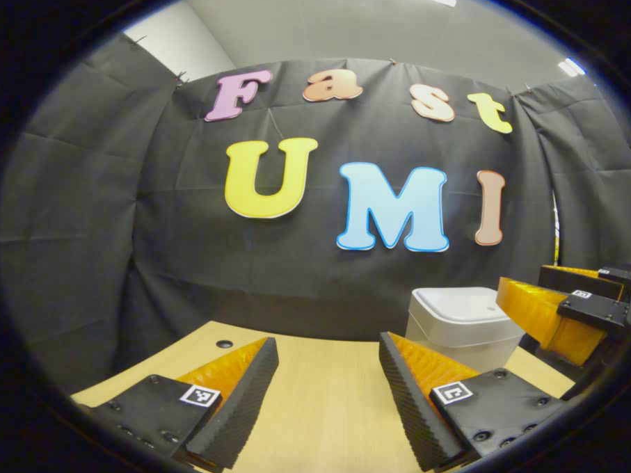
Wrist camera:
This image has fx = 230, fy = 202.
(1) Check: the white bin at (x=462, y=325) nearer than 0.1 m to camera?
Solution: no
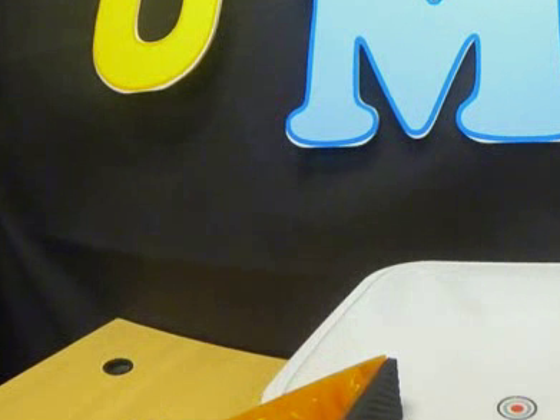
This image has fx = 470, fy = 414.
(2) Check: the small round button at (x=516, y=410) nearer than 0.22 m to camera?
Solution: yes
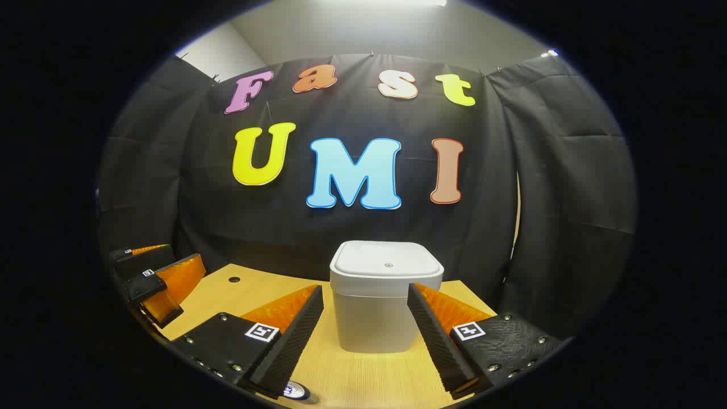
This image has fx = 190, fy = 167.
(3) Check: the spot at (x=437, y=280) nearer than 0.4 m to camera?
Solution: yes
